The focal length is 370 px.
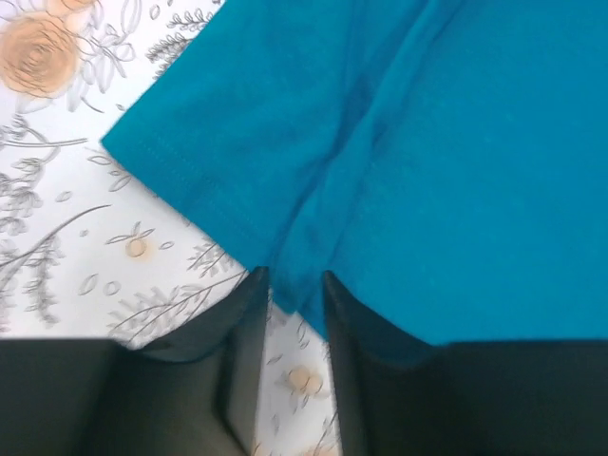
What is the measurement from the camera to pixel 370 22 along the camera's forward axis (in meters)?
0.171

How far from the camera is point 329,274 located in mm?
136

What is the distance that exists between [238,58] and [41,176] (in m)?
0.108

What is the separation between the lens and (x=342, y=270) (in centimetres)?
17.3

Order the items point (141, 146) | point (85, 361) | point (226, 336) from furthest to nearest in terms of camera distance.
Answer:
point (141, 146), point (226, 336), point (85, 361)

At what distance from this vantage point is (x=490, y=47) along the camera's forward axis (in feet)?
0.564

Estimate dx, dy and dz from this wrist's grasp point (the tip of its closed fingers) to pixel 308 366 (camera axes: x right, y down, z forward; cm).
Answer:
(0.7, 4.5, 2.5)

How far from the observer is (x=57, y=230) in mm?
174

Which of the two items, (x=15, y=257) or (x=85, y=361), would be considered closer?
(x=85, y=361)

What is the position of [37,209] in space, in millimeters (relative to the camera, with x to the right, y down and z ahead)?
(-122, -10, 174)

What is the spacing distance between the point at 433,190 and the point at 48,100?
186 mm

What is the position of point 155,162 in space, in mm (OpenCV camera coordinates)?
(-64, -31, 167)

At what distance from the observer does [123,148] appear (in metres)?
0.166

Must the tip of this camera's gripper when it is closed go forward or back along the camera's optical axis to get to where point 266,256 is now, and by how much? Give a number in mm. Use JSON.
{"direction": "forward", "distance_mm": 21}

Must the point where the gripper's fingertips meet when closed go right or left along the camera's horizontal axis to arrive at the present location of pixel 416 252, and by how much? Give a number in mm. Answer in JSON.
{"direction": "right", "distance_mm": 57}

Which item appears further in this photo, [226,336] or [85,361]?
[226,336]

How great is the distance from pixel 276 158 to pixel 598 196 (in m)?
0.151

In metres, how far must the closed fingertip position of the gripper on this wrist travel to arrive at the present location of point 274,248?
0.025

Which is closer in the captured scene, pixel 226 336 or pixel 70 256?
pixel 226 336

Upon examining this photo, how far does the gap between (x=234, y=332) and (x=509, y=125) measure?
6.35 inches

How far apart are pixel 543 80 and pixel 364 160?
3.65 inches

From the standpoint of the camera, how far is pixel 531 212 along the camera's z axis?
0.172 m

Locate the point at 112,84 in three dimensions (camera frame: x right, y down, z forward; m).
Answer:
(-0.087, -0.069, 0.174)

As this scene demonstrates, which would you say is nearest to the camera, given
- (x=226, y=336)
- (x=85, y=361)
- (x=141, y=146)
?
(x=85, y=361)

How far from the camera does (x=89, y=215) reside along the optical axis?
0.571 feet

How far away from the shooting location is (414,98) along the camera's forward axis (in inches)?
6.79

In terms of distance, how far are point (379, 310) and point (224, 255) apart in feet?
0.250
